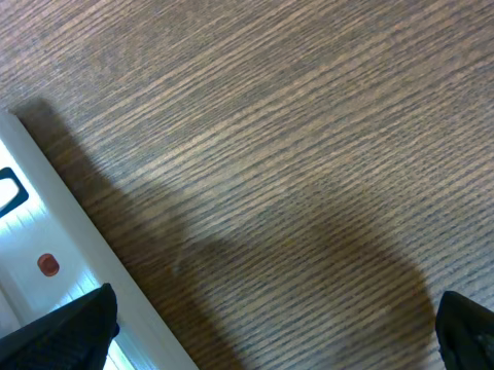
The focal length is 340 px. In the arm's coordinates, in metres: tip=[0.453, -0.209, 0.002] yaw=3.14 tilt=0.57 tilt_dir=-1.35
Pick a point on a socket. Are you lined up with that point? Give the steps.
Socket: at (22, 231)
Going straight down, the gripper lands at: (283, 295)
Offset right in the picture ≈ -0.081 m
Offset up in the picture ≈ 0.020 m
Picture right, in the arm's axes = (cos(yaw), sin(yaw)) = (cos(3.14), sin(3.14)) = (-1.000, 0.002)
Picture up, in the arm's axes = (-sin(yaw), cos(yaw)) = (-0.002, -1.000)
Move = offset right × picture right + offset up × picture up = -0.081 × (-1.000, 0.002) + 0.020 × (-0.002, -1.000) = (0.081, -0.020) m
New position = tip + move = (0.453, -0.209) + (0.081, -0.020) = (0.534, -0.229) m
Distance to move = √(0.081² + (-0.020)²) = 0.083 m
Lined up (within 0.02 m)? 0.083 ≥ 0.02, so no
